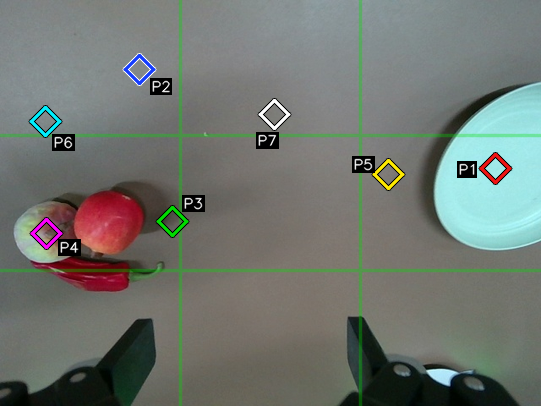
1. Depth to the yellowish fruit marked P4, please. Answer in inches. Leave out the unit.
15.4
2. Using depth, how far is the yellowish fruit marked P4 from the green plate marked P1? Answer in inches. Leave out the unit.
22.6
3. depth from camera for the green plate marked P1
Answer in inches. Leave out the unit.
16.8
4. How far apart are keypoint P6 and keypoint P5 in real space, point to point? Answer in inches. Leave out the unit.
17.1
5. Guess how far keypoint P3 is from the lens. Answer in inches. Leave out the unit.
18.0
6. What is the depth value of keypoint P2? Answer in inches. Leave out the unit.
14.6
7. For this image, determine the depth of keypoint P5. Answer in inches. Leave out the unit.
17.0
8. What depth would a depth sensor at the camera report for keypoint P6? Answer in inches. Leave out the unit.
15.4
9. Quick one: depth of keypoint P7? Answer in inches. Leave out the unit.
15.6
